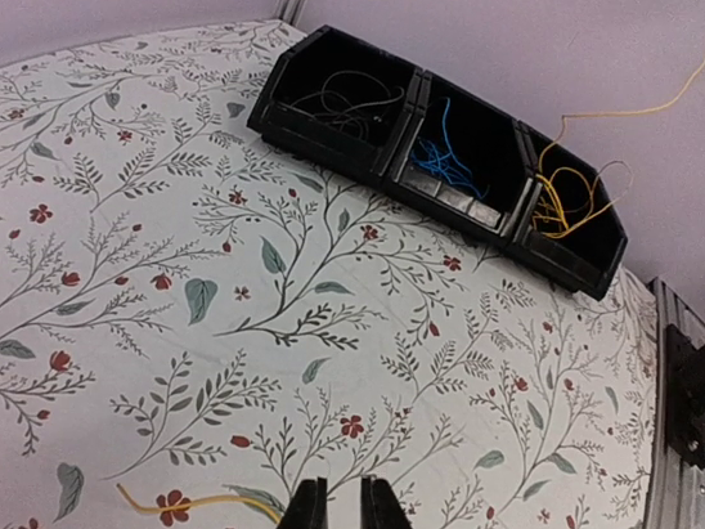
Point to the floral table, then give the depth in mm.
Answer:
[129, 227], 258 mm

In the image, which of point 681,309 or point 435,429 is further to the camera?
point 681,309

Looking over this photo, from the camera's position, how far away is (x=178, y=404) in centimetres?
20.0

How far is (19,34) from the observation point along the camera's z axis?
0.33m

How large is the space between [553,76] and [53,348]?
619 millimetres

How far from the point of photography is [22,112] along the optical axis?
0.933ft

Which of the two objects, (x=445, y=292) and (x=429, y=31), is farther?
(x=429, y=31)

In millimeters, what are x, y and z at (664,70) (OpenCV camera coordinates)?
(401, -251, 429)

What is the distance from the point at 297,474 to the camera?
200 millimetres

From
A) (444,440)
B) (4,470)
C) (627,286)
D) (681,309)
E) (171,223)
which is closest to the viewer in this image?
(4,470)

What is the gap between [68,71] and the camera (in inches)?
13.55

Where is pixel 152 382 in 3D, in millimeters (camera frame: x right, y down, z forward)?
(-101, 60, 201)

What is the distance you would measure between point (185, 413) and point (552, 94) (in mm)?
578

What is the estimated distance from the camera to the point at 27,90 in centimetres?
30.5

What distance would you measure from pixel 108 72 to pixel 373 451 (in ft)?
1.36

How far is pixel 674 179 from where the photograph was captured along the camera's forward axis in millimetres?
483

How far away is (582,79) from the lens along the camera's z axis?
19.65 inches

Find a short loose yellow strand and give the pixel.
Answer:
(193,502)

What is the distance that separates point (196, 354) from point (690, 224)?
0.63 meters
